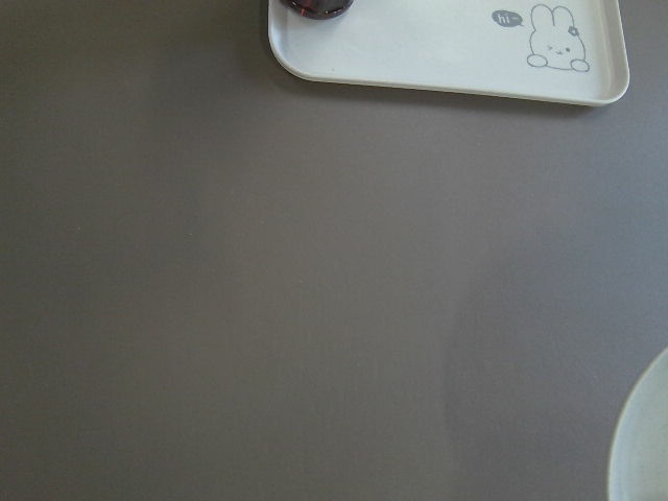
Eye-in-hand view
Operator: Range to the point at (x=616, y=320)?
Robot: 0.379 meters.
Operator: camera to the point at (x=106, y=356) distance pls
Robot: 0.305 meters.
Operator: Please give distance of the point at (x=106, y=356) from the point at (x=521, y=404).
Robot: 0.285 meters.
